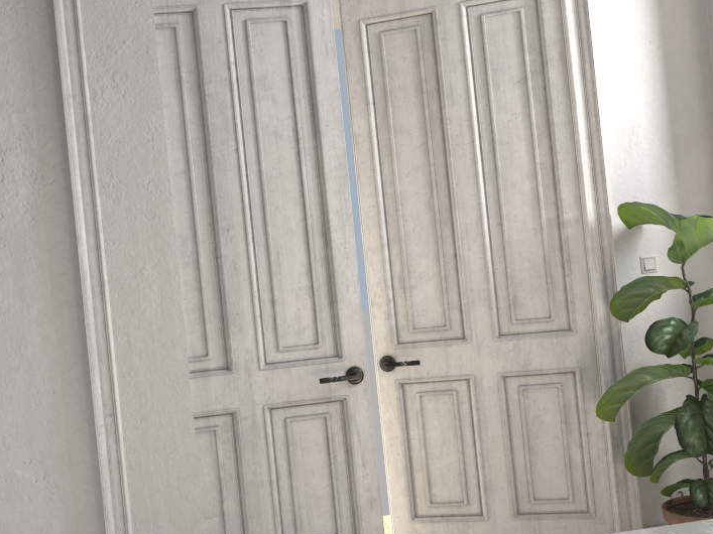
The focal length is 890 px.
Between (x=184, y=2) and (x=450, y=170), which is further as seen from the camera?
(x=450, y=170)

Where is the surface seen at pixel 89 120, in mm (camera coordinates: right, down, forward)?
(-1140, -626, 3774)

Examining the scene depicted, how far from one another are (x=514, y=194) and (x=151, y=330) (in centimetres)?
180

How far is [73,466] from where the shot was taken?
3.72m

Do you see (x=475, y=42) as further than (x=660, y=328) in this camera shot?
Yes

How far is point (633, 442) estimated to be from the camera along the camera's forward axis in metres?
4.00

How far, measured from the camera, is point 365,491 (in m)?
3.97

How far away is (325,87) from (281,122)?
25 centimetres

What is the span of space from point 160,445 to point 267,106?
61.4 inches

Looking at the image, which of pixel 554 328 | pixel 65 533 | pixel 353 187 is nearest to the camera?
pixel 65 533

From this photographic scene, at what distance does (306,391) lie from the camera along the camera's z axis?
394cm

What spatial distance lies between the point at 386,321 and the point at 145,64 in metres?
1.65

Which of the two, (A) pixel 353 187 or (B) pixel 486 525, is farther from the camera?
(A) pixel 353 187

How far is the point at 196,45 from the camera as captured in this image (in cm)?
392

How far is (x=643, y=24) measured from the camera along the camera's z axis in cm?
427

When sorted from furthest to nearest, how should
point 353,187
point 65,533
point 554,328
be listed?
1. point 353,187
2. point 554,328
3. point 65,533

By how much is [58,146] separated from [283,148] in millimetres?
968

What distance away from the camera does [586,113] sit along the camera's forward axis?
13.8ft

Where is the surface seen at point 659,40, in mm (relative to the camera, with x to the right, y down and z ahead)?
(1415, -1060, 4282)

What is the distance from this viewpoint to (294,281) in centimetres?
397

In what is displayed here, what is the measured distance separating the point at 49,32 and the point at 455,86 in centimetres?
187

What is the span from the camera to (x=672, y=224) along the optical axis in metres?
3.93

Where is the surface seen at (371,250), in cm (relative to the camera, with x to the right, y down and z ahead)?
(7, -8, 441)
